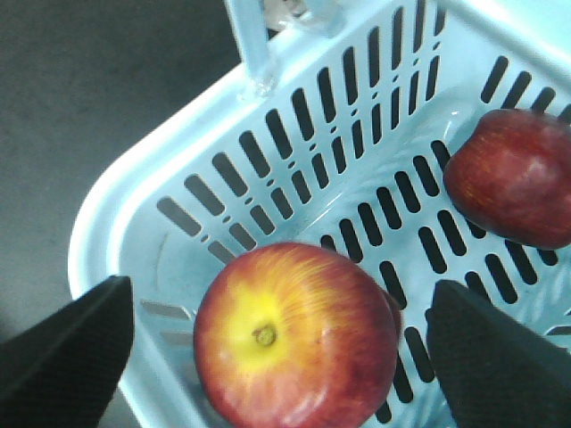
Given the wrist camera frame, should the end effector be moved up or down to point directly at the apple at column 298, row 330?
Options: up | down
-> down
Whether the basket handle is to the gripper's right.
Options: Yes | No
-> Yes
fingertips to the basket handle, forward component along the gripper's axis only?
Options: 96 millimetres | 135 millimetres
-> 96 millimetres
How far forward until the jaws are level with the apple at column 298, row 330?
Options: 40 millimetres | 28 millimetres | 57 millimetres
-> 28 millimetres
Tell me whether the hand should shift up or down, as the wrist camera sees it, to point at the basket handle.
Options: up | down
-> up
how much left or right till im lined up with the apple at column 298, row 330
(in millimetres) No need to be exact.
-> 4 millimetres to the right
